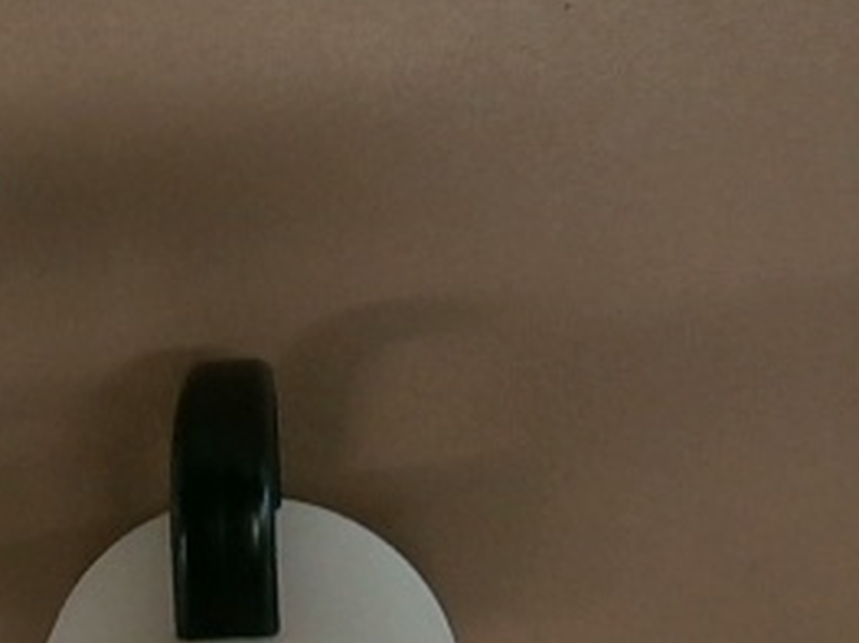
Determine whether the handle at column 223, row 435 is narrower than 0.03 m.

yes

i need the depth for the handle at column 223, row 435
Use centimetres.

~19.9 cm

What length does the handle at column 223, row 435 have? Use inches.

~1.9 in

